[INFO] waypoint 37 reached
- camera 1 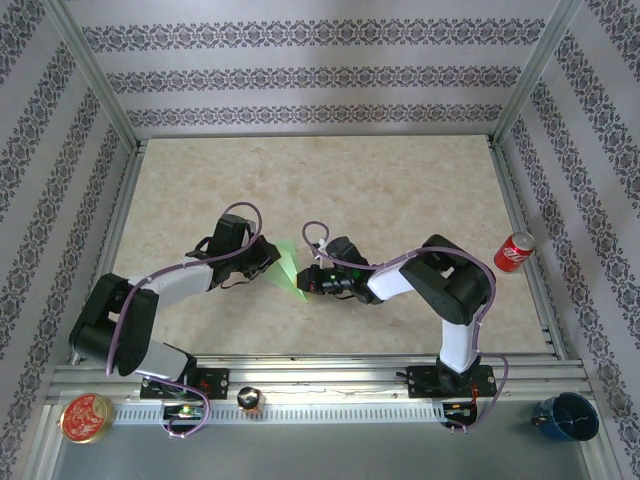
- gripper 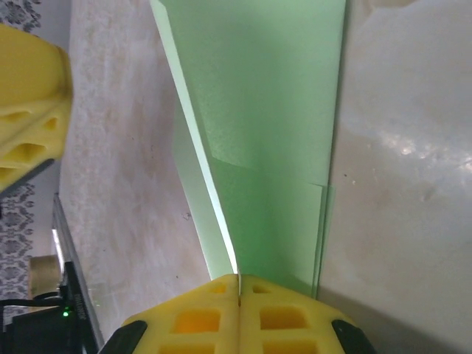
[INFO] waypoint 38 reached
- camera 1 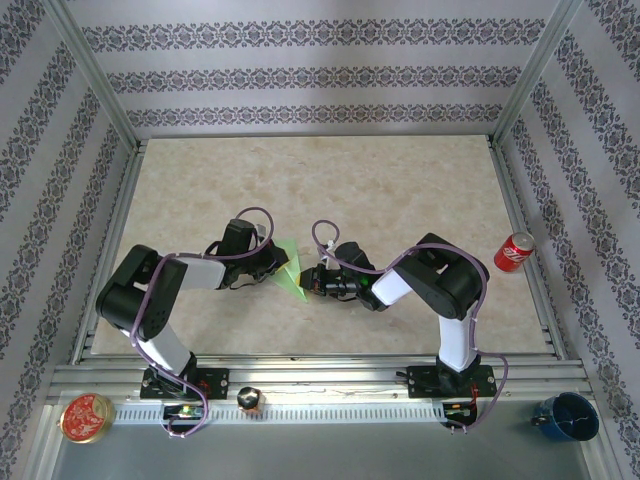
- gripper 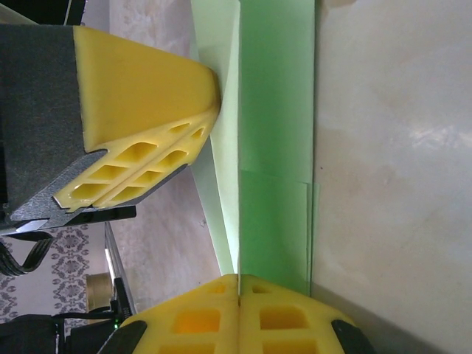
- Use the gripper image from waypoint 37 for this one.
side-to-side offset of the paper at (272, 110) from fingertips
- Right: 0.010 metres
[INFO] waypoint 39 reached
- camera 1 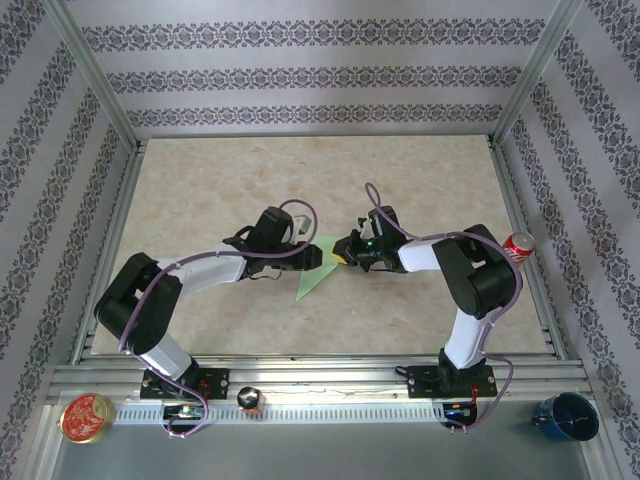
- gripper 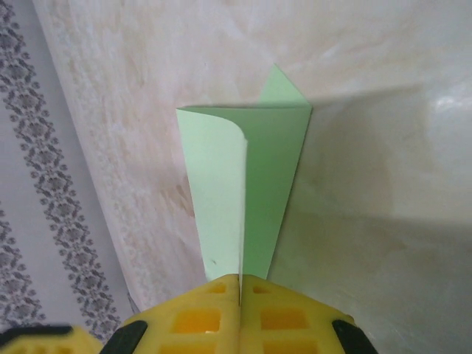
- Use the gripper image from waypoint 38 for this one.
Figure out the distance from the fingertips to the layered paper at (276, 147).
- Approx. 0.047 metres
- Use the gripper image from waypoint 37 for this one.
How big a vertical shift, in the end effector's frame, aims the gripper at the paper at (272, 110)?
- Up: 0.054 metres
